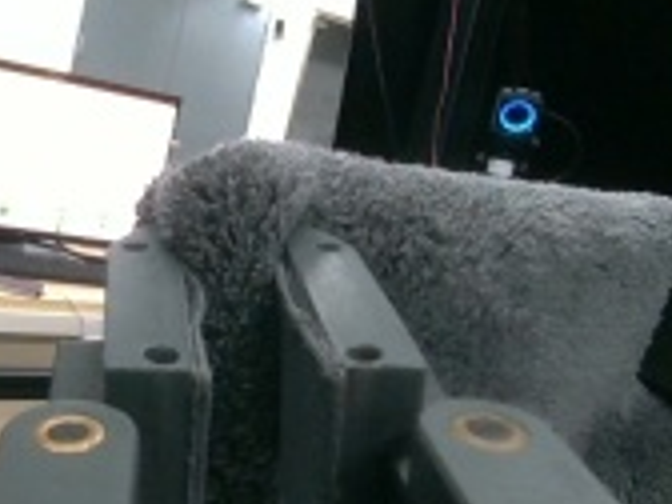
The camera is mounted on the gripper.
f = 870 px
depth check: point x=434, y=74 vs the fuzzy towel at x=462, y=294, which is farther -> point x=434, y=74
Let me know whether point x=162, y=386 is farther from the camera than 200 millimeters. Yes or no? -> no
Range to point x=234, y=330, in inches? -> 4 inches
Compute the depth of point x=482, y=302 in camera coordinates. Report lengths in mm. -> 139 millimeters
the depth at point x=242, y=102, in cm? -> 531 centimeters
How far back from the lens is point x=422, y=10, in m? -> 1.53 meters
